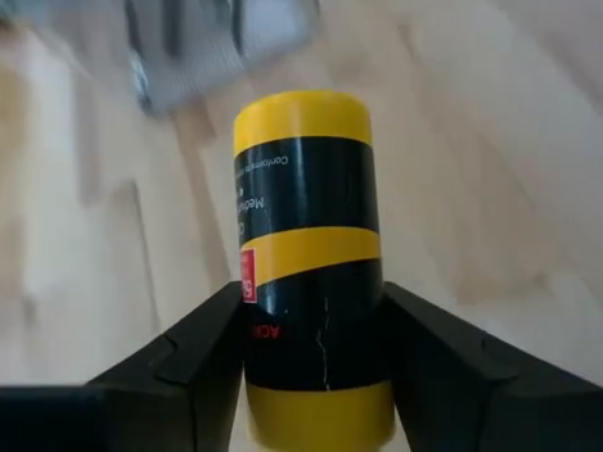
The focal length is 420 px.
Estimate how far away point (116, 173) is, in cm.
26.5
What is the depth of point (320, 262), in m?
0.082
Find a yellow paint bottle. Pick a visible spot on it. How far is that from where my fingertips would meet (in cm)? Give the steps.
Where the fingertips would meet: pixel (313, 297), depth ≈ 11.0 cm
Yellow paint bottle: pixel (318, 385), depth ≈ 7.9 cm
Ahead = object depth - fingertip depth = 7.9 - 11.0 = -3.1 cm
Right of the fingertips ≈ -0.2 cm
Down from the fingertips ≈ 1.2 cm
Straight-line distance = √(ahead² + right² + down²) = √((-3.1)² + (-0.2)² + 1.2²) = 3.3 cm
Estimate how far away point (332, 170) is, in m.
0.086
